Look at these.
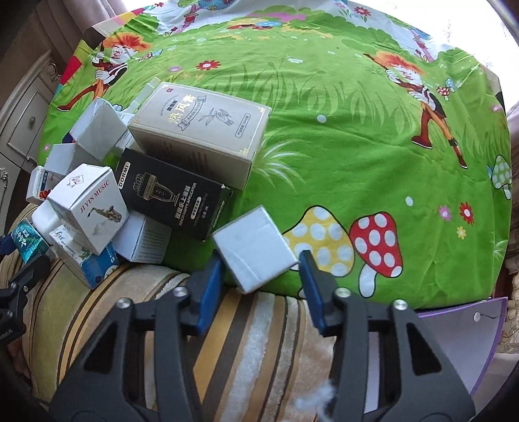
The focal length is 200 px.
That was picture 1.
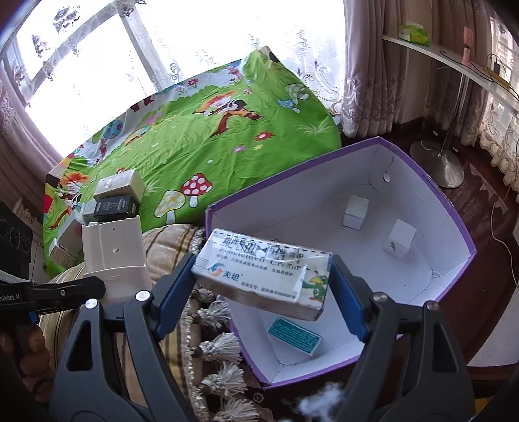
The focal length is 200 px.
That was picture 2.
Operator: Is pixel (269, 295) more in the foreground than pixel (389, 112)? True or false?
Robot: true
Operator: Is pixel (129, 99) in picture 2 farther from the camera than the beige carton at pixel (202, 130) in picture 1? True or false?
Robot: true
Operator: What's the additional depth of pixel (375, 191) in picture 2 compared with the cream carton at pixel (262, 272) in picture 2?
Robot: 25.2 cm
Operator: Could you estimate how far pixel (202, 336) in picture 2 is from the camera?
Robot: 15.6 cm
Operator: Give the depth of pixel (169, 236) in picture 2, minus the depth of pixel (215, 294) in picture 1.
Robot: 14.6 cm
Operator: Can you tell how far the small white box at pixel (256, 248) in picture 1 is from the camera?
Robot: 10.6 cm
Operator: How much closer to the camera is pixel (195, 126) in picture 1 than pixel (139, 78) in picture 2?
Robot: 49.9 cm
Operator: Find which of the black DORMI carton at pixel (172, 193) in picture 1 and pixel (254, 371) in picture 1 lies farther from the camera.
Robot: the black DORMI carton at pixel (172, 193) in picture 1
